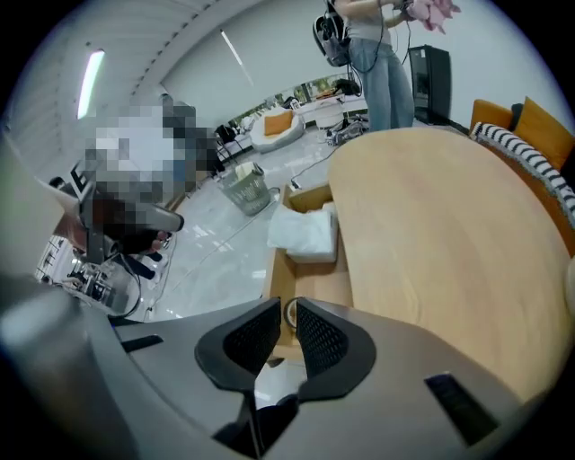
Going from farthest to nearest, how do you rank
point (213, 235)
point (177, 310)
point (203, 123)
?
point (203, 123), point (213, 235), point (177, 310)

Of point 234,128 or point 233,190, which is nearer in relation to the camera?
point 233,190

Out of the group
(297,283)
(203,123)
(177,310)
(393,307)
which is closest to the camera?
(393,307)

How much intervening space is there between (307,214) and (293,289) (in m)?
0.160

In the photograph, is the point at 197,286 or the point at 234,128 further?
the point at 234,128

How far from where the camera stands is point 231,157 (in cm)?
265.1

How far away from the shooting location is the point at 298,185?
1.054m

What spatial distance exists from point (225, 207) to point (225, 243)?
53.2 cm

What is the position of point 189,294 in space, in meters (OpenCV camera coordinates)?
(-0.761, 0.472, 0.853)

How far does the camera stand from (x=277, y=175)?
4.382 feet

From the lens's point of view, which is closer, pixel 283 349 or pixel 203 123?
pixel 283 349

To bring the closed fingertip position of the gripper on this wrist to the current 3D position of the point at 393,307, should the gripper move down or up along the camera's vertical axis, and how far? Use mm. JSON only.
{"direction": "down", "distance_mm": 20}

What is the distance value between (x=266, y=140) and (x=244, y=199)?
5.001 ft

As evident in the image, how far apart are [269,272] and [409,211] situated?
0.231m

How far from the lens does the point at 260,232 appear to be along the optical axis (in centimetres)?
92.6

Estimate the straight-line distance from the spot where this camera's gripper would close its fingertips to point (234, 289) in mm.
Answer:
749

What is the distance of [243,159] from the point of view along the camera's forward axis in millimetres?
2340

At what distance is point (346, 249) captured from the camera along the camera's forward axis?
0.159 meters

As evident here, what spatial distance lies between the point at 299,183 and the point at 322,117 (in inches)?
58.47

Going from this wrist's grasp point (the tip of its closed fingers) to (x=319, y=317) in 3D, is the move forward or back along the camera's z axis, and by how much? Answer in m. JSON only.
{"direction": "back", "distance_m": 0.028}

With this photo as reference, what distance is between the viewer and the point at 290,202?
1.173 ft

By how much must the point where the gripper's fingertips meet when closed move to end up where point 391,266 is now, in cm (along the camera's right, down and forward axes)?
(12.0, -1.6, 1.9)

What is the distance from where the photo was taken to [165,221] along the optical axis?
5.64 inches

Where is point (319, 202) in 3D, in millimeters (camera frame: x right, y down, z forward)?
(83, -80, 352)

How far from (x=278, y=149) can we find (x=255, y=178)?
129.7cm

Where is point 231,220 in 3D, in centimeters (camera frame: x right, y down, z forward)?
(-51.9, -11.1, 118.0)

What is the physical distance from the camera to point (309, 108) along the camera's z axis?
1.746 m
